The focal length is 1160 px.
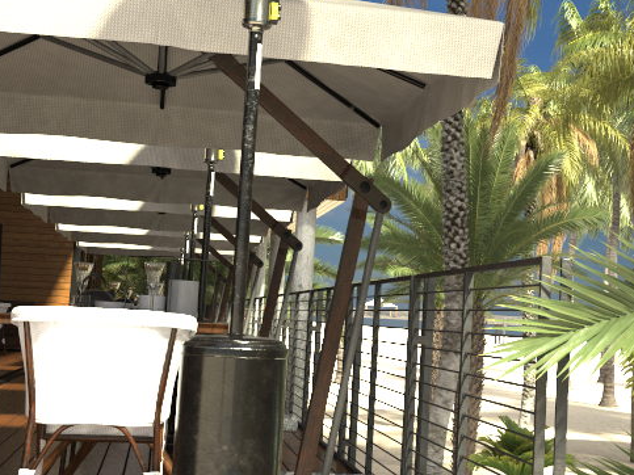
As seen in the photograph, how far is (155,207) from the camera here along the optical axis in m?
10.6

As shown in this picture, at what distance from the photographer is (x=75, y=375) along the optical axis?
390 cm

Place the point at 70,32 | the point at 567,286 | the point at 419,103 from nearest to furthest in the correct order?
1. the point at 567,286
2. the point at 70,32
3. the point at 419,103

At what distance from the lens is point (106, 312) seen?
3.85 m

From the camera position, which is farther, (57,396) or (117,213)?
(117,213)

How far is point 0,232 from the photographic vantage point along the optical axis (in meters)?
9.20

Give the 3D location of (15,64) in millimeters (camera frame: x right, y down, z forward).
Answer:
(-1488, -859, 5924)

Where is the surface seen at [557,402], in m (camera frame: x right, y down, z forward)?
(0.66, 0.45, 3.17)

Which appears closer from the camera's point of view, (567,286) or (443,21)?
(567,286)

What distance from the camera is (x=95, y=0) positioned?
3.91 m

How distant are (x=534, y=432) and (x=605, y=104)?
67.1 feet

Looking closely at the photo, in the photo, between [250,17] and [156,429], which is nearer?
[250,17]

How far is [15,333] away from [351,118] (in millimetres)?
14618

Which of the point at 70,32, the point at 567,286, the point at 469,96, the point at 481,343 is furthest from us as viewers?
the point at 481,343

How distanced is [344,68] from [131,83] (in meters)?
1.20

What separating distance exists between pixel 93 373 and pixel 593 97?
19.0m

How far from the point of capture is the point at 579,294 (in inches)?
124

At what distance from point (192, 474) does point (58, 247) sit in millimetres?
17855

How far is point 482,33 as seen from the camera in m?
4.07

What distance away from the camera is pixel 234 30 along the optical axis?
3960 mm

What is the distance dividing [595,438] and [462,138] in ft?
44.5

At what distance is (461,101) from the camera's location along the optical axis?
15.2 feet

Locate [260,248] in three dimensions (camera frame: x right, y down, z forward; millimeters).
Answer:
(-1538, 300, 32587)
